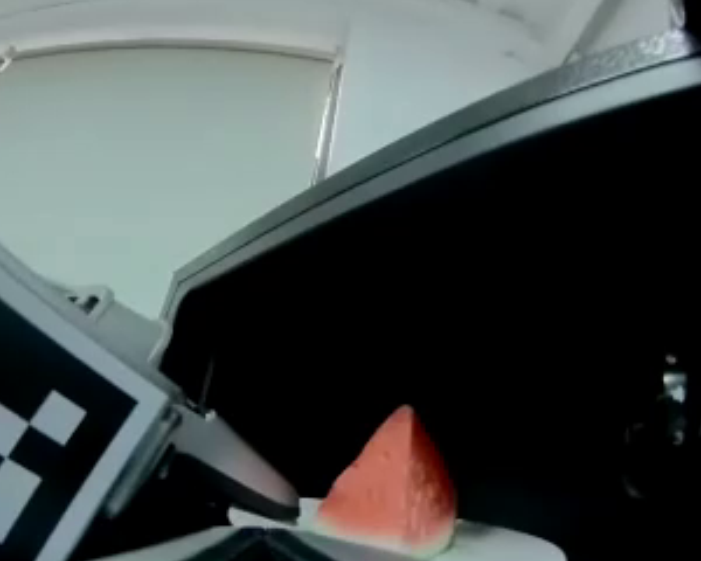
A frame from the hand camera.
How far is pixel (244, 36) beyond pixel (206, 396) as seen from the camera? roughly 121.9 centimeters
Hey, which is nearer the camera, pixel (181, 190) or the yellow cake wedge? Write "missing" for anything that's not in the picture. missing
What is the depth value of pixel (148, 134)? roughly 110.0 centimeters
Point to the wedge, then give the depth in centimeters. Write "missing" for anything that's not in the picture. (396, 482), 13.6 centimeters
